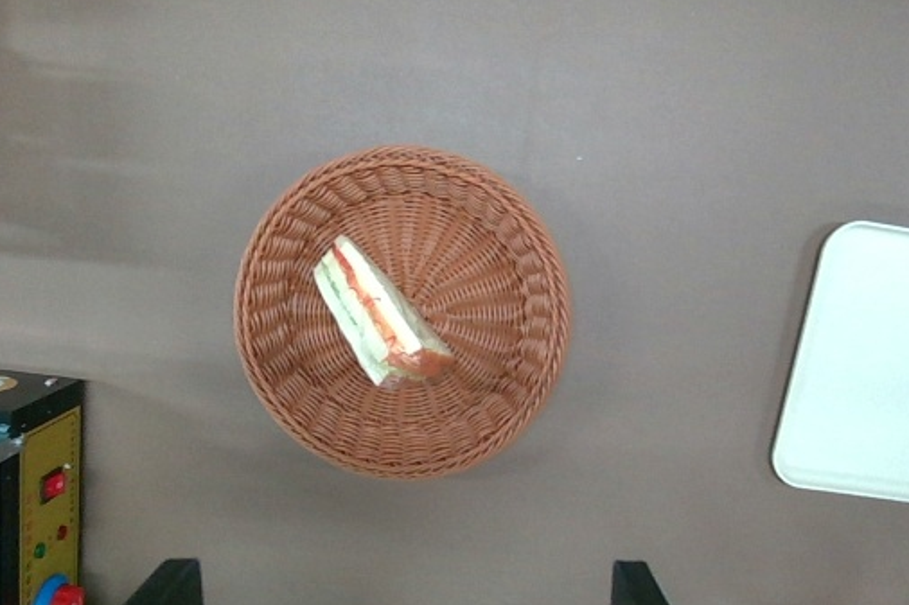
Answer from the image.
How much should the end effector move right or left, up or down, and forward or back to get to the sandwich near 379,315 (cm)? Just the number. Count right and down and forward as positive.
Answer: [-5.4, -1.3, +40.3]
